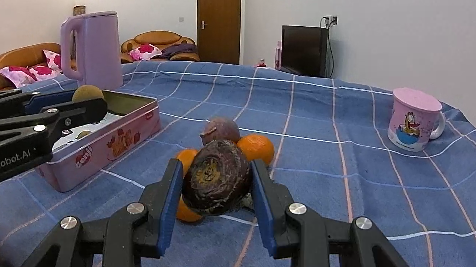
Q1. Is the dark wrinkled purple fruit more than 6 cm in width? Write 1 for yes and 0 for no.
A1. 0

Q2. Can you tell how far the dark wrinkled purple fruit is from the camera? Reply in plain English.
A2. The camera sees the dark wrinkled purple fruit at a depth of 10.4 cm.

